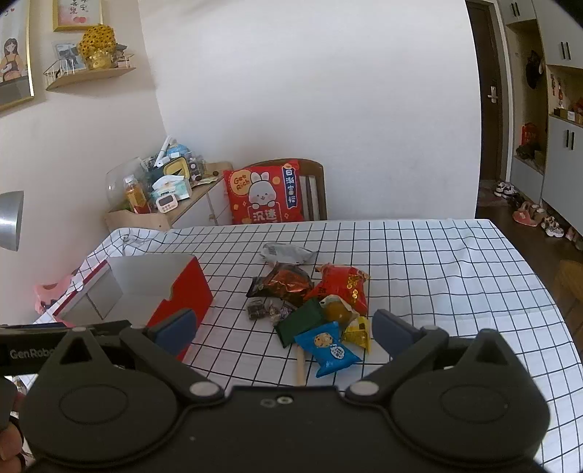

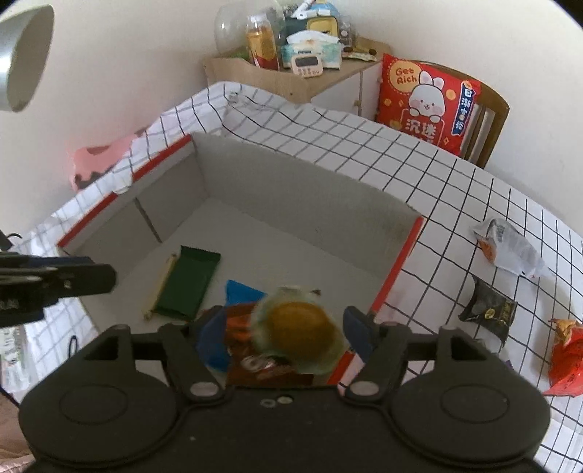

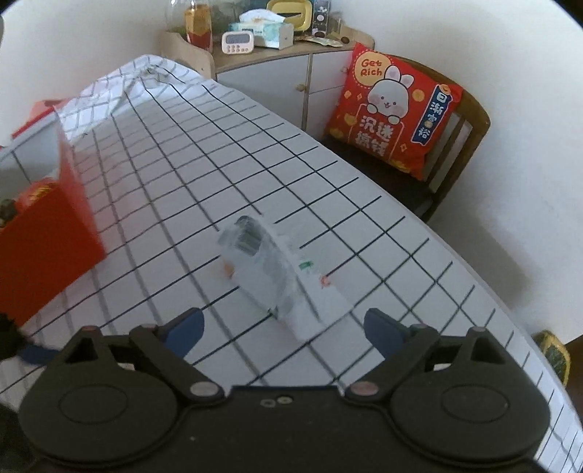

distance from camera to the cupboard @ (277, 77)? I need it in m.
0.606
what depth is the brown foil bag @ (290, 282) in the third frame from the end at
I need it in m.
0.458
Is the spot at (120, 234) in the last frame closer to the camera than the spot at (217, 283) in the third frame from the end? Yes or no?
Yes.
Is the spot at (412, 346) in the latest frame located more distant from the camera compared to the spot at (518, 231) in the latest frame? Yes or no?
No.
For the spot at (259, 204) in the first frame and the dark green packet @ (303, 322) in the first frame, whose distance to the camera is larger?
spot at (259, 204) in the first frame
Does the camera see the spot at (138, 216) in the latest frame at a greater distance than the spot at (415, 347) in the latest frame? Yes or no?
Yes.
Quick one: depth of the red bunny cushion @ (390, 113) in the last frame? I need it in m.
0.684
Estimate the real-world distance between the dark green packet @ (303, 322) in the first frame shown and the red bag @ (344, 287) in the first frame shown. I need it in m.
0.088
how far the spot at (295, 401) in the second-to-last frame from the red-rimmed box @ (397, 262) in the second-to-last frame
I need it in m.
0.143
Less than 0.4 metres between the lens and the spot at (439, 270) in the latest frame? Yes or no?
Yes.
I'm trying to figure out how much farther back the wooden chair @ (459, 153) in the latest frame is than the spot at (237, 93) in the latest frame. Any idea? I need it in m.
0.200
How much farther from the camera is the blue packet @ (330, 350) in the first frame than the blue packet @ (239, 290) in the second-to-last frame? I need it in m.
0.110
